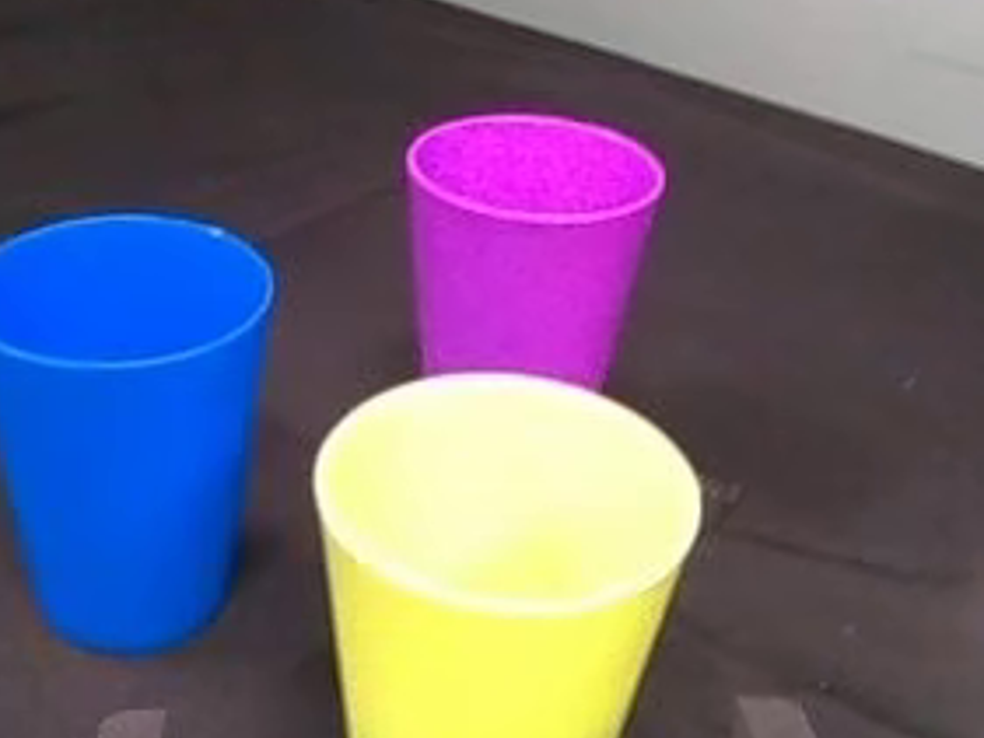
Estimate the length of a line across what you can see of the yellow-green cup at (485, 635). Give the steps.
Actual size: about 5.5 cm
Opposite edges: (328, 577), (637, 691)
Size in pixels = sqrt((637 - 328)^2 + (691 - 577)^2) = 329 px
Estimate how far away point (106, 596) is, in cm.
29.2
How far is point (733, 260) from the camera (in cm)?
47.9
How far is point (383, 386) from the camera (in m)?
0.402
